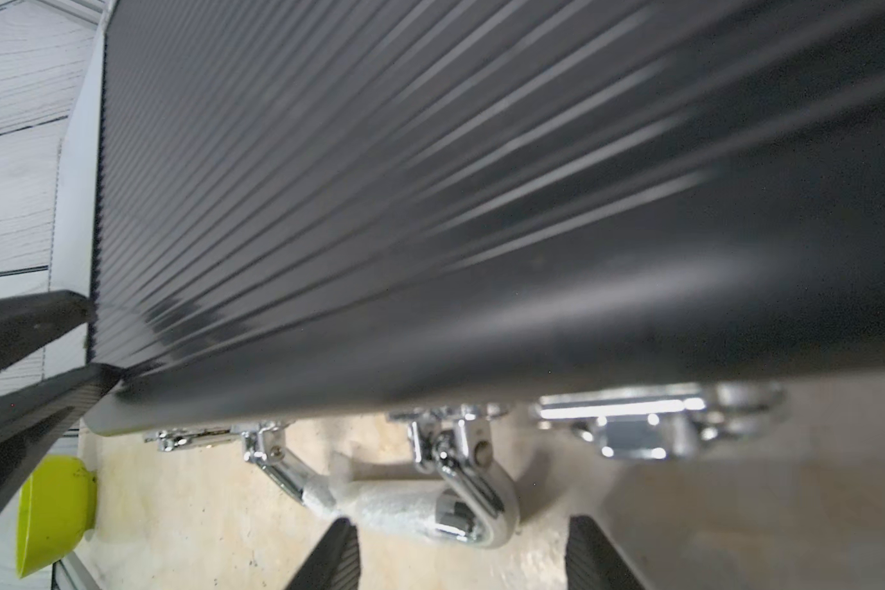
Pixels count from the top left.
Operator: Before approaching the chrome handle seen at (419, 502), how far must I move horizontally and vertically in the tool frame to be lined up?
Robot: Left 1.4 centimeters; down 2.1 centimeters.
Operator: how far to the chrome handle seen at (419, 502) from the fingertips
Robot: 3.3 centimeters.
